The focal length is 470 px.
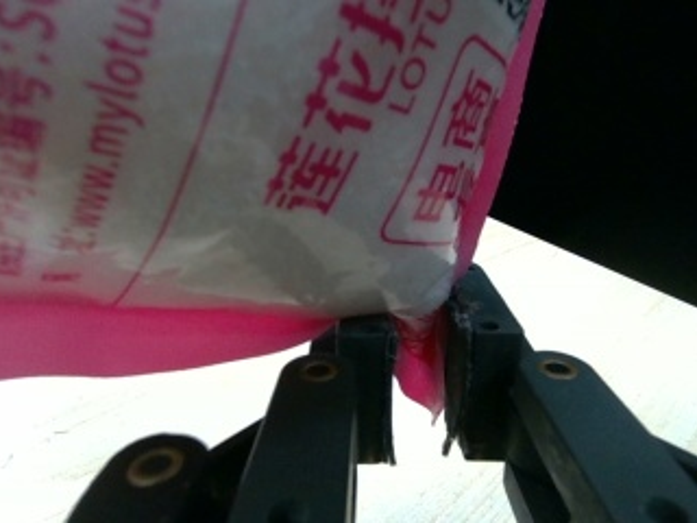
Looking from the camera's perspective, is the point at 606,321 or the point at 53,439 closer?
the point at 53,439

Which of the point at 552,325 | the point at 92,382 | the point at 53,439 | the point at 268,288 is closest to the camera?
the point at 268,288

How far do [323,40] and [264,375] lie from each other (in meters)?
0.165

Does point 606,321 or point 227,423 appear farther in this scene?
point 606,321

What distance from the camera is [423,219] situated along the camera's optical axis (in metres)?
0.070

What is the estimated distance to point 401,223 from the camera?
69mm

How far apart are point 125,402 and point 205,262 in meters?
0.140

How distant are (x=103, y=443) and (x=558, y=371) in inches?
5.92

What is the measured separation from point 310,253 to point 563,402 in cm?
4.0

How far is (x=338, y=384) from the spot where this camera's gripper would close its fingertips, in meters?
0.048

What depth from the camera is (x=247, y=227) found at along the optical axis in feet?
0.197

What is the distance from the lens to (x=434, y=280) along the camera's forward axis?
0.263 ft

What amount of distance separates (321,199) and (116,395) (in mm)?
154

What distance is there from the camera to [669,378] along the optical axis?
0.220 m

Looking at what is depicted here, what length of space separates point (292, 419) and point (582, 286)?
278 millimetres

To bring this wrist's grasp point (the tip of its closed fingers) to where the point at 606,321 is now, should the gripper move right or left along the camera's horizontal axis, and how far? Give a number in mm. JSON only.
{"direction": "right", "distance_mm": 130}

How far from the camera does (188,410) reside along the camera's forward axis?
0.175m

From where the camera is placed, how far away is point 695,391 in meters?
0.213

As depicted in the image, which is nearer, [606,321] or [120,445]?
[120,445]

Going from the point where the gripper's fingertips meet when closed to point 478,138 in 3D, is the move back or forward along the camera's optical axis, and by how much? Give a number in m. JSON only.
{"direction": "back", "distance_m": 0.045}

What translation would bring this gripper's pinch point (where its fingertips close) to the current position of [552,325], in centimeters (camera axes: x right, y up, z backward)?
(9.5, -2.7, -13.7)

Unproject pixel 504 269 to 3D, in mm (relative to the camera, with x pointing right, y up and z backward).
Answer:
(101, -5, -302)

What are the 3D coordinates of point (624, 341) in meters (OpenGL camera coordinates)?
(0.146, -0.042, -0.243)

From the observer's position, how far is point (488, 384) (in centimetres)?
7.6

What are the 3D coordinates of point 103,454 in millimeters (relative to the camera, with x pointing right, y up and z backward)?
(-79, -63, -156)

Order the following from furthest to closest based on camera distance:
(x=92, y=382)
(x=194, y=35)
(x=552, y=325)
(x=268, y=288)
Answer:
(x=552, y=325), (x=92, y=382), (x=268, y=288), (x=194, y=35)

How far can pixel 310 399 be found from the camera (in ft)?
0.215
